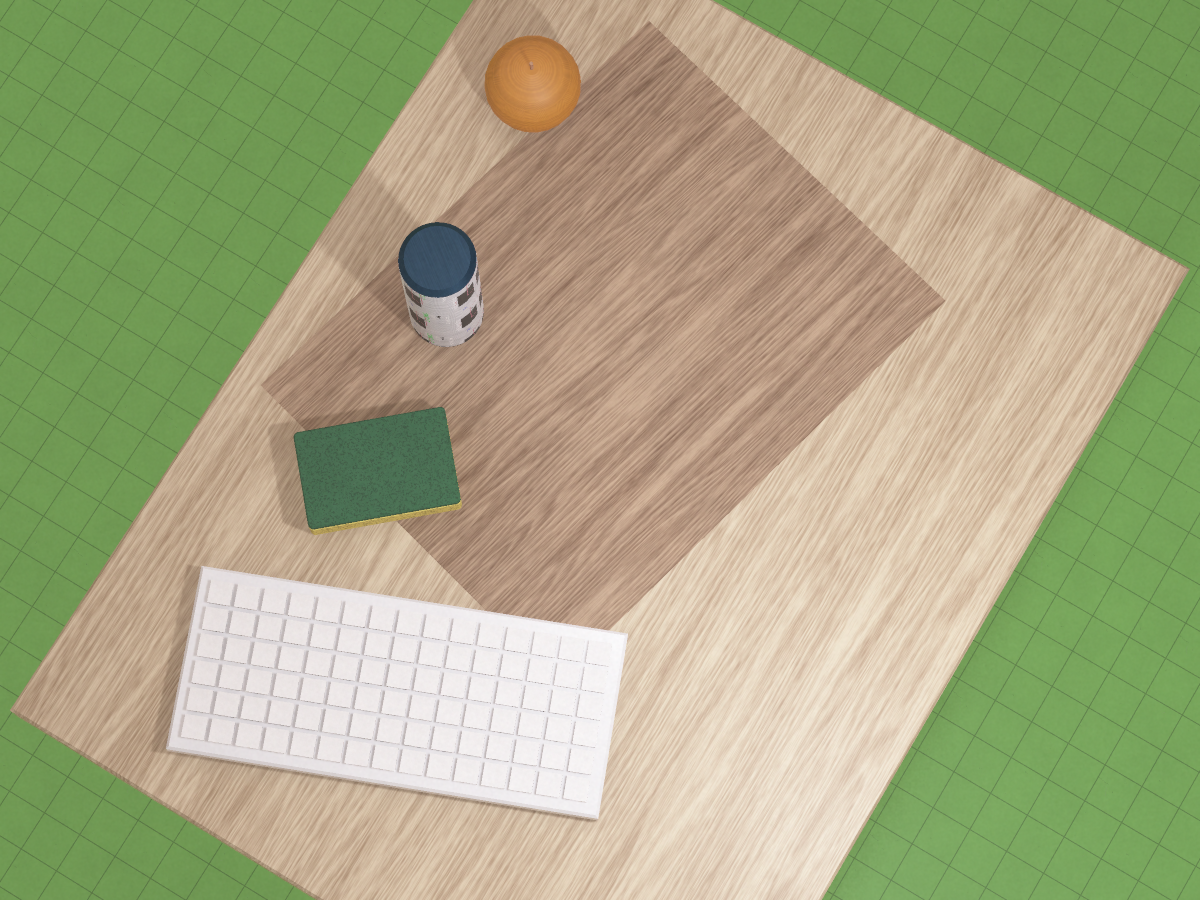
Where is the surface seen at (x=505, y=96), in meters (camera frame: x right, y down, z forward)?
(-0.067, -0.250, 2.206)

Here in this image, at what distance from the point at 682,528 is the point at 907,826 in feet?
2.706

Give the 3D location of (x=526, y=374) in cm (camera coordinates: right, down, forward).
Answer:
(-5.2, -5.4, 221.5)

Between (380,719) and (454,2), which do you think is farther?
(454,2)

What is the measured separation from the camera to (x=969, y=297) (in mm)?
2227

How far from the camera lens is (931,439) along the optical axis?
2.203 m

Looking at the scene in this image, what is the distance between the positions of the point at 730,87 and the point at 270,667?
0.537m

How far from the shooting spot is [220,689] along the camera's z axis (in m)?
2.149

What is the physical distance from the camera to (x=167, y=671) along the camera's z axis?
7.106 ft

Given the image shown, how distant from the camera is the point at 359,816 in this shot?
2.142 meters

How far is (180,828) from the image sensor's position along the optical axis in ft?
9.591

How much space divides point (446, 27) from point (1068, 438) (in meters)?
1.107

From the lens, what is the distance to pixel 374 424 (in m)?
2.180

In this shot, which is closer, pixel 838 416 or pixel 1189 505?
pixel 838 416

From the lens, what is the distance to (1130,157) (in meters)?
3.075

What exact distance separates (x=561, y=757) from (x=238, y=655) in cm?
23.4
